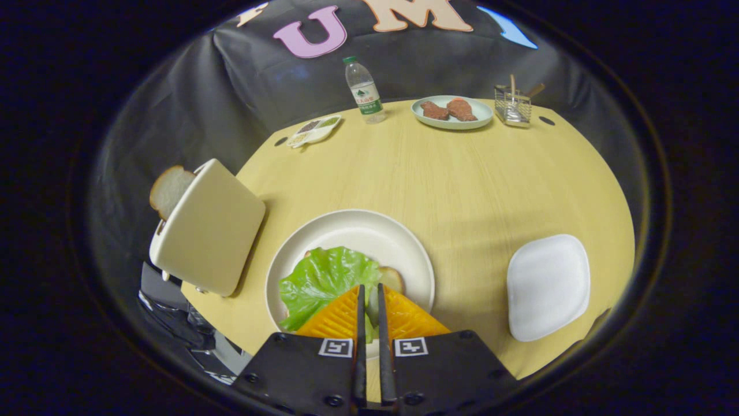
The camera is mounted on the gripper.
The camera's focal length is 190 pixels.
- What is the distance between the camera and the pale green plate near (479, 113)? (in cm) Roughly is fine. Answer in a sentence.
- The range from the camera to the pale green plate near (479, 113) is 36 cm.
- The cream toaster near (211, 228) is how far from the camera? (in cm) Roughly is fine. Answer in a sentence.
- The estimated depth of the cream toaster near (211, 228) from the camera is 20 cm.
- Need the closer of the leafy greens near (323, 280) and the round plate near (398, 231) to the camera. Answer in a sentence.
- Of the two, the leafy greens near (323, 280) and the round plate near (398, 231), the one nearest the camera is the leafy greens.
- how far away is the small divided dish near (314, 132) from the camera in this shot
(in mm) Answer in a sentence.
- The camera is separated from the small divided dish near (314, 132) by 489 mm.
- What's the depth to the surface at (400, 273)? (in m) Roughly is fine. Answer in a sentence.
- The surface at (400, 273) appears at a camera distance of 0.20 m.
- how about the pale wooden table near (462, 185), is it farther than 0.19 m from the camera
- Yes
